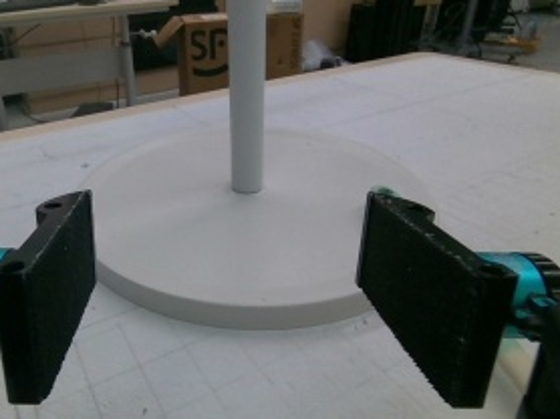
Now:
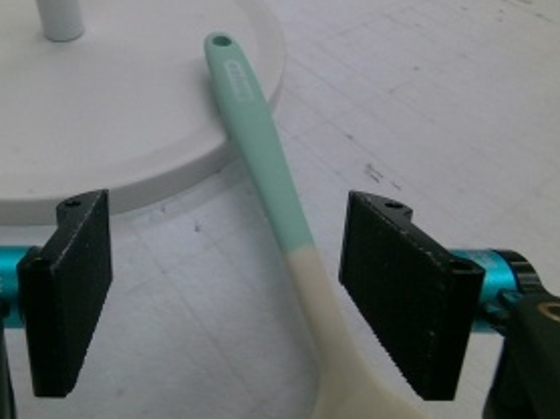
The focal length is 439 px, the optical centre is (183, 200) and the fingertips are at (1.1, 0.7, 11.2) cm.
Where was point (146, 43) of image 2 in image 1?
[313, 195]
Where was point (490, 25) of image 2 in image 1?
out of view
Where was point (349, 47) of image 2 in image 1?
[482, 198]
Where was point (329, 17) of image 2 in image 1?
[454, 175]
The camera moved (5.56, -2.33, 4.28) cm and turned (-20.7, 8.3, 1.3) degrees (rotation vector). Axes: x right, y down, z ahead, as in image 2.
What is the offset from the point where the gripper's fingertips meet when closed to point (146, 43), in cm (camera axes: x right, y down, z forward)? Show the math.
Match in image 1: (313, 195)
Lens distortion: small
Without the rotation = (313, 195) rotated by (20.7, -8.3, -1.3) degrees = (250, 29)
Shift in x = 250 - 146 = 104 px
Pixels from centre = 250 - 183 = 67 px
Depth = (focal length * move right - pixels from centre * move ahead) / shift = (439 * 5.56 - 67 * 4.28) / 104 = (2440.84 - 286.76) / 104 = 2154.08 / 104 = 20.7 cm
Right of the camera = (x - centre x) * depth / focal length = (146 - 183) * 20.7 / 439 = -1.7 cm
Down from the camera = (y - centre y) * depth / focal length = (43 - 200) * 20.7 / 439 = -7.4 cm
Offset = (right, down, depth) - fingertips = (-1.7, -7.4, 20.7) - (1.1, 0.7, 11.2) = (-2.8, -8.1, 9.5) cm
Would the fingertips close on that exact spot? no
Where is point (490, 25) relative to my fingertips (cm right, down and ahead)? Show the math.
Match in image 1: out of view, so can't triangulate
Depth by eye: about 24.7 cm
Right of the camera: about 17.5 cm
Down from the camera: about -10.0 cm
Offset = (right, down, depth) - fingertips = (17.5, -10.0, 24.7) - (1.1, 0.7, 11.2) = (16.4, -10.7, 13.5) cm
Would the fingertips close on that exact spot? no
